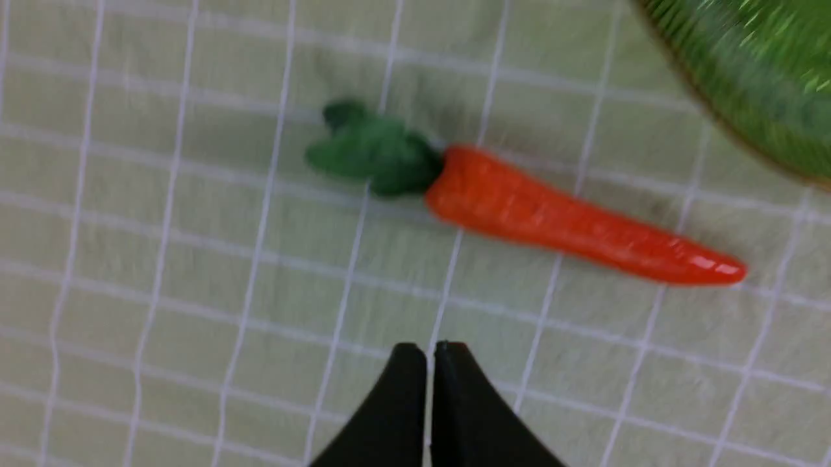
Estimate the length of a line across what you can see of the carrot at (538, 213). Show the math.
True size ≈ 18.3 cm
Edges: (332, 135), (721, 284)
Size in the image = √((721 − 332)² + (284 − 135)²) = 417 px
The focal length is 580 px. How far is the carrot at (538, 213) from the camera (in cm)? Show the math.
Distance = focal length × true size ÷ size in the image = 580 × 18.3 ÷ 417 = 25.5 cm
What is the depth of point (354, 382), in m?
0.29
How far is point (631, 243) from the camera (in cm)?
25.3
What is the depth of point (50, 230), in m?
0.30
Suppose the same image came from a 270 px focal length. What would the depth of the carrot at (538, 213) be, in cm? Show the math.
Distance = focal length × true size ÷ size in the image = 270 × 18.3 ÷ 417 = 11.8 cm
